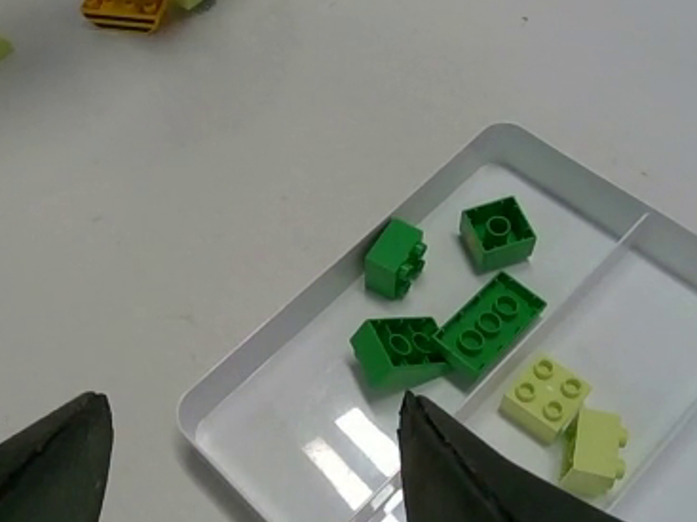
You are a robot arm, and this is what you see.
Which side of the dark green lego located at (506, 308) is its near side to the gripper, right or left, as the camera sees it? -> Left
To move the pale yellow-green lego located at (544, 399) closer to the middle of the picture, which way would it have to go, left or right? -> Left
